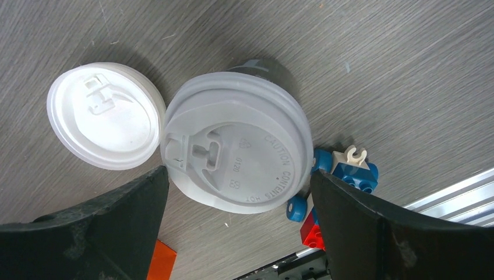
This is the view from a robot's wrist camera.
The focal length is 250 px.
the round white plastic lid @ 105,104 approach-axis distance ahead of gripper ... 7.8 centimeters.
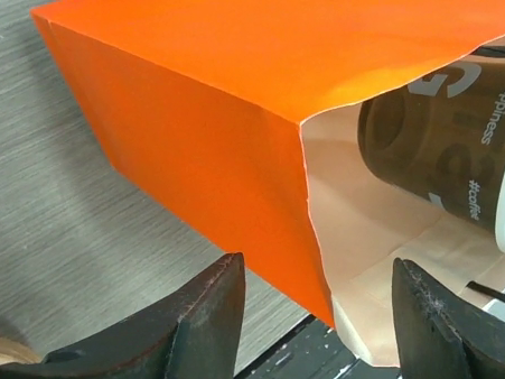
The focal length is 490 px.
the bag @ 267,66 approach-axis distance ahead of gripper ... 5.9 centimeters.
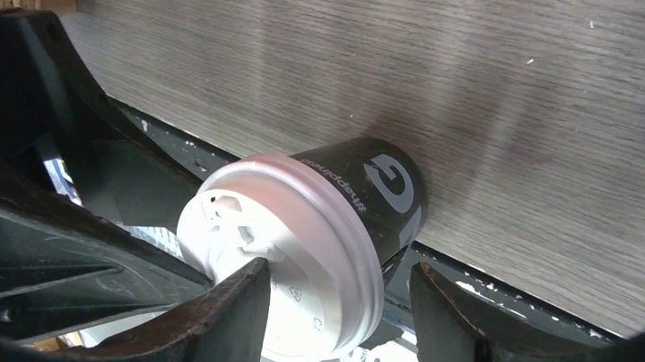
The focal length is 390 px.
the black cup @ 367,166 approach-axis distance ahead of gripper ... 4.4 centimeters.
